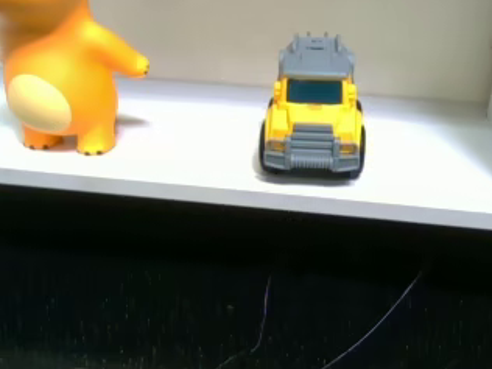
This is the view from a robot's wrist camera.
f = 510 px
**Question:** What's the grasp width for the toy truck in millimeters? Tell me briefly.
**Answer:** About 53 millimetres, judging by the image.

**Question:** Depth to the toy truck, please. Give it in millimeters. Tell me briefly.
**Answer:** About 287 millimetres from the camera.

